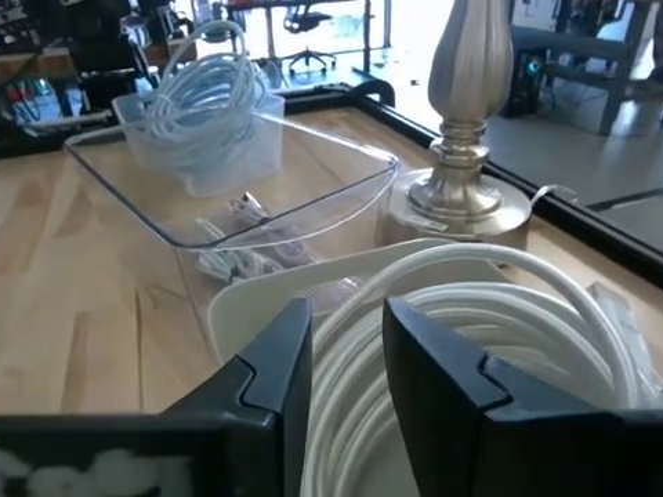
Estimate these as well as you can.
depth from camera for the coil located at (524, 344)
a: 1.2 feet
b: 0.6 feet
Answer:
b
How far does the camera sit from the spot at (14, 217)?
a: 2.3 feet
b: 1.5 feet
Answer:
b
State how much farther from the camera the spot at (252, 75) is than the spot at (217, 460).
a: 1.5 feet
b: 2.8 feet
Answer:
a
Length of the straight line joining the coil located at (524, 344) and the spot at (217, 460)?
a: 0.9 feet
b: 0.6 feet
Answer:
b
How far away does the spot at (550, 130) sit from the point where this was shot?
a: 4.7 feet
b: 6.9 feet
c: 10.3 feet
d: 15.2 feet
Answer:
c
